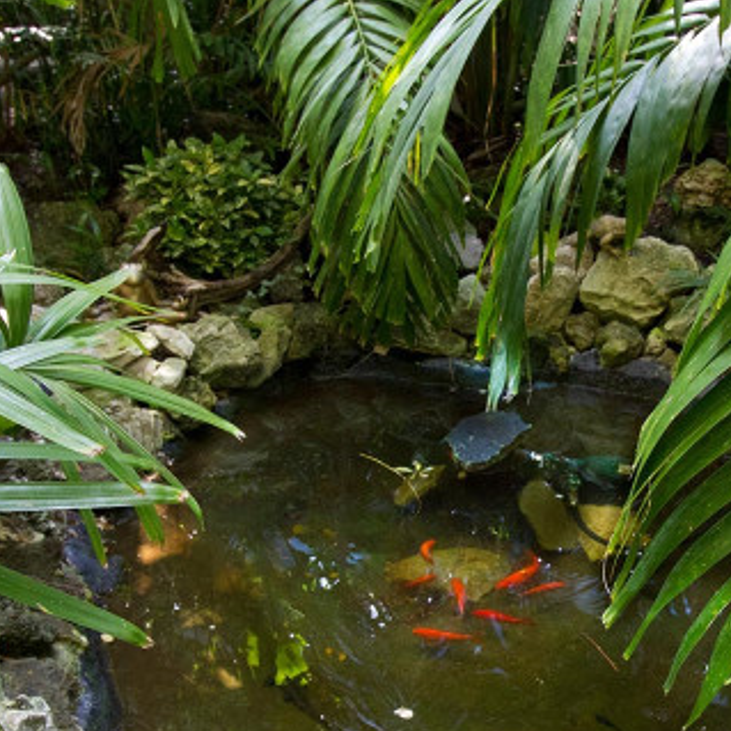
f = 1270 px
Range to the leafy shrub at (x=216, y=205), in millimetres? 4324 millimetres
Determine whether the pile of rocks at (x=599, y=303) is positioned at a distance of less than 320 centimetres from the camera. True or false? False
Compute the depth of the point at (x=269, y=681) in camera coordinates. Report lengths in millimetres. 2906 millimetres
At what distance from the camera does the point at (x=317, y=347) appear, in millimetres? 4443 millimetres
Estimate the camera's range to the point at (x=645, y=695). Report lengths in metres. 2.890 metres
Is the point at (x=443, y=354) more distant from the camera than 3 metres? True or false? True
